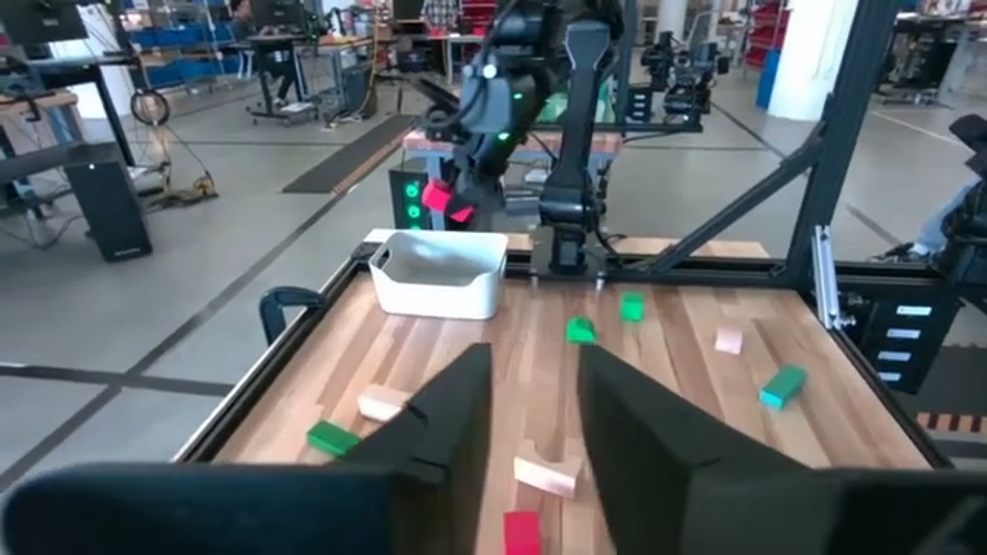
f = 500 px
**In this wrist-cam shot, is the plain wooden block at pixel column 552, row 477 on the left or the right side of the fingers?**
right

**Should the arm shift up or down, in the image from its camera, to be aimed at the plain wooden block at pixel column 552, row 477?**
down

**Question for the scene: gripper goes 15 cm ahead in its facing direction — is the plain wooden block at pixel column 552, row 477 still beyond it? (Y/N)**
Y

